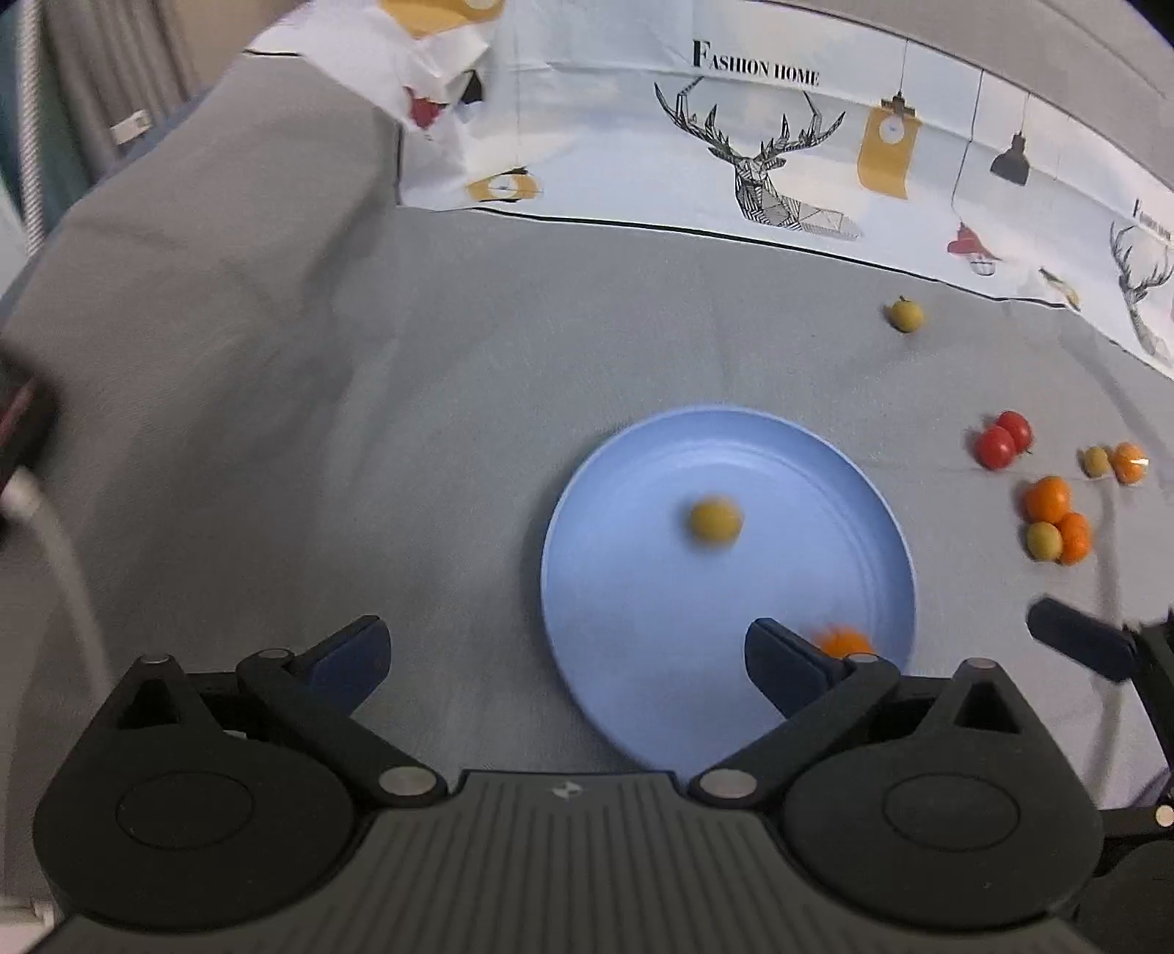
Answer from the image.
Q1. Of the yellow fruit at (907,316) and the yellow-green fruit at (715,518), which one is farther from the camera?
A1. the yellow fruit

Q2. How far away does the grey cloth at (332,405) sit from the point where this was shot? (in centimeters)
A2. approximately 28.3 centimeters

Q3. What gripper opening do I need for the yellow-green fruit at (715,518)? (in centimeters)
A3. approximately 2.8 centimeters

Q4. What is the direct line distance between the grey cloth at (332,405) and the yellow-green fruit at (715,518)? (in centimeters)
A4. approximately 21.5 centimeters

